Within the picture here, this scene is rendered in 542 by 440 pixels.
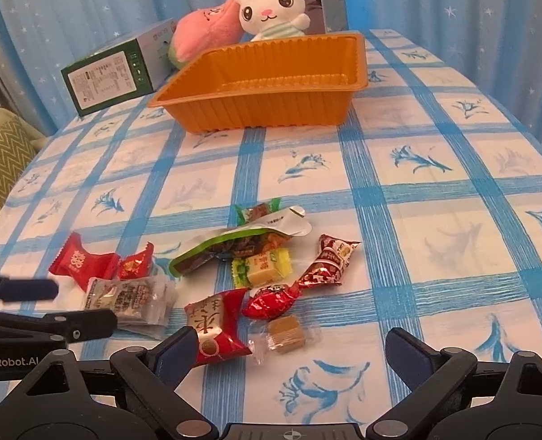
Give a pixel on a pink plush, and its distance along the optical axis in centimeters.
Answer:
[207, 31], 60.1 centimeters

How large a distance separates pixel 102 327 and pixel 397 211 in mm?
241

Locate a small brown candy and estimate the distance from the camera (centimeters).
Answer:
[288,333], 20.1 centimeters

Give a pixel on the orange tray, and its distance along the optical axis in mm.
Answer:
(265, 98), 364 mm

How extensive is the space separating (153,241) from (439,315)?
25.4 cm

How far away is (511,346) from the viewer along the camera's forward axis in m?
0.166

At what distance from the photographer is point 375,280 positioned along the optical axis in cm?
22.8

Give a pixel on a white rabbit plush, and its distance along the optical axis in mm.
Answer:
[270,8], 504 mm

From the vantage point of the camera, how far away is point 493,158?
0.299 metres

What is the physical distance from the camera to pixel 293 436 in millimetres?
52

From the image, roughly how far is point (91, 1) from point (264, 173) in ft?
3.364

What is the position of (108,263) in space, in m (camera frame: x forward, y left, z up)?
(0.281, 0.150, -0.037)

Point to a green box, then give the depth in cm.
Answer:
(113, 80), 60.2 cm

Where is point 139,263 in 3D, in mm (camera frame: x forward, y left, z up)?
(263, 110, -34)

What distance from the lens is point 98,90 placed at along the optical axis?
615mm

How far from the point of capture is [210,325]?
19.3 cm

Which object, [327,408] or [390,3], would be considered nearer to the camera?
[327,408]

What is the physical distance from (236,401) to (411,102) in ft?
1.343

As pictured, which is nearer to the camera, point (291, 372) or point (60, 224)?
point (291, 372)

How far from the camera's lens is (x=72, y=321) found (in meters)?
0.162

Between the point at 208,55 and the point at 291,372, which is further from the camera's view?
the point at 208,55

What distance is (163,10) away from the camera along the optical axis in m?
0.841
